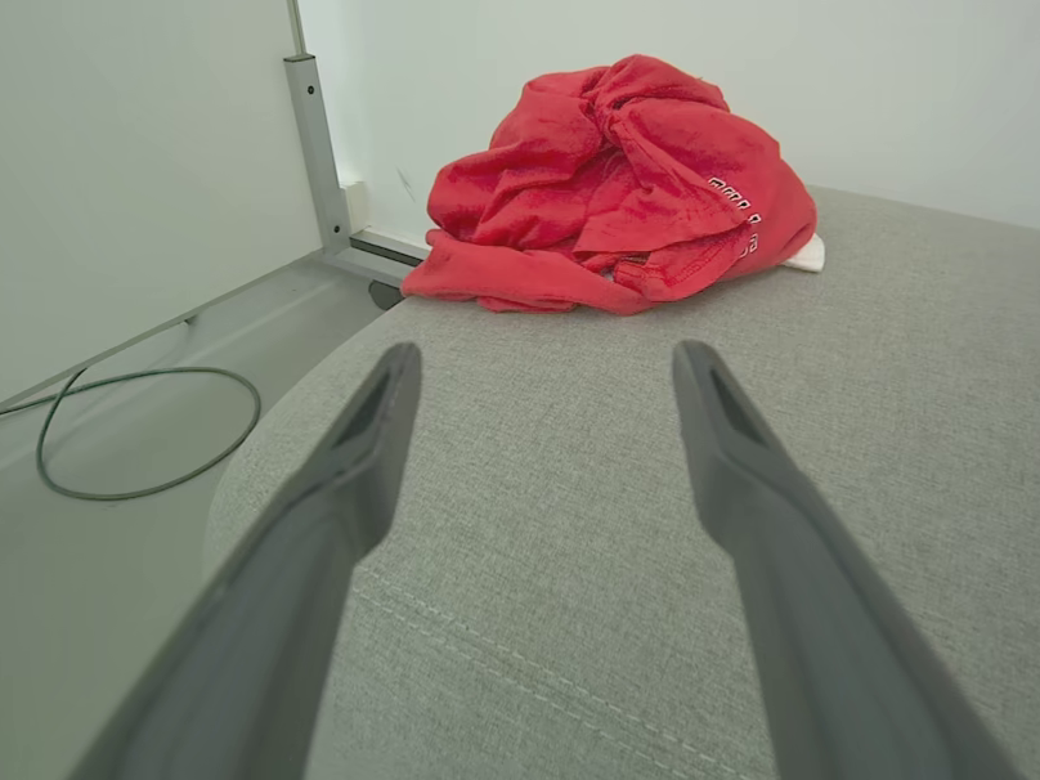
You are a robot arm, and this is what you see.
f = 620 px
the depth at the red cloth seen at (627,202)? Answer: 37.7cm.
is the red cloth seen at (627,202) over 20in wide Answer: Nope.
